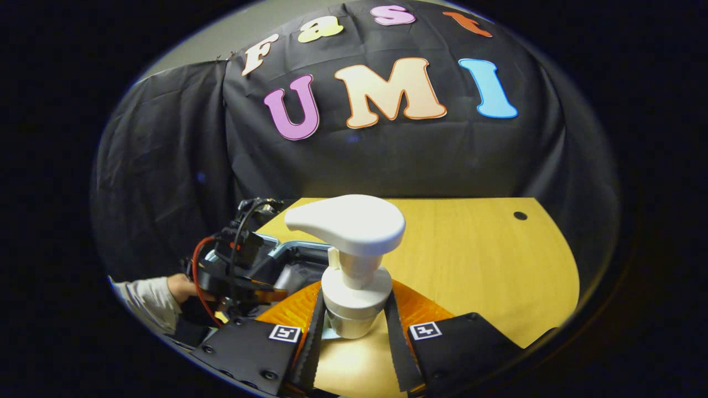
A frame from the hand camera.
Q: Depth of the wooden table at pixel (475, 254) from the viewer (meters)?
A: ~0.369 m.
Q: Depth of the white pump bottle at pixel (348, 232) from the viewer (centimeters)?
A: ~7.1 cm.
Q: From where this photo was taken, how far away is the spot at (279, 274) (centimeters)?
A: ~40.9 cm.
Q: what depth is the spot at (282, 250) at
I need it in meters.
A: ~0.429 m.
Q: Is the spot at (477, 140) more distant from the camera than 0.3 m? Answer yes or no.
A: Yes.
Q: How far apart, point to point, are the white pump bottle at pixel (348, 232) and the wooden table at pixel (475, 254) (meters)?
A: ~0.460 m.
